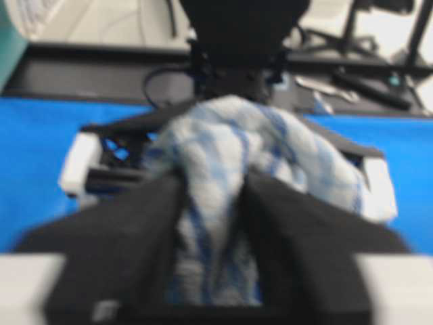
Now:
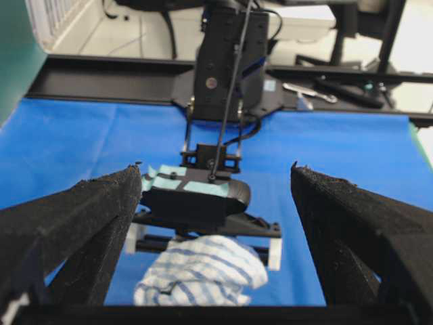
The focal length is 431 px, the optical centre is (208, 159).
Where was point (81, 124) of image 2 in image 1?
[62, 130]
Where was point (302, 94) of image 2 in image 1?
[319, 93]
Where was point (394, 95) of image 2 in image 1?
[423, 92]
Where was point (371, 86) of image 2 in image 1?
[396, 81]
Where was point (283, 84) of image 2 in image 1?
[296, 78]
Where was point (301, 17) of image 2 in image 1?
out of view
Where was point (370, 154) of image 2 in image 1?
[399, 171]
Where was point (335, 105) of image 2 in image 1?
[357, 106]
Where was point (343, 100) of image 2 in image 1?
[365, 98]
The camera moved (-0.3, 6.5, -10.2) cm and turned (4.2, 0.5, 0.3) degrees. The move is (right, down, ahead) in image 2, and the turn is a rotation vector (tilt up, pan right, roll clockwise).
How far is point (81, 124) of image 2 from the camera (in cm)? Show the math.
Same point in image 1: (62, 130)
Lens distortion: small
Corrected for the turn = (62, 130) rotated by (-4.2, -0.5, -0.3) degrees = (58, 162)
Shift in y = 162 − 124 = 38 px
Pixels from centre = 162 − 159 = 3 px
Depth = (focal length × move down − pixels from centre × move ahead) ÷ shift = (431 × 6.5 − 3 × (-10.2)) ÷ 38 = (2801.5 − (-30.6)) ÷ 38 = 2832.1 ÷ 38 = 74.5 cm
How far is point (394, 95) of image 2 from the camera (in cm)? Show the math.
Same point in image 1: (423, 92)
Lens distortion: small
Corrected for the turn = (423, 92) rotated by (-4.2, -0.5, -0.3) degrees = (416, 123)
Shift in y = 123 − 95 = 28 px
Pixels from centre = 123 − 159 = -36 px
Depth = (focal length × move down − pixels from centre × move ahead) ÷ shift = (431 × 6.5 − (-36) × (-10.2)) ÷ 28 = (2801.5 − 367.2) ÷ 28 = 2434.3 ÷ 28 = 86.9 cm
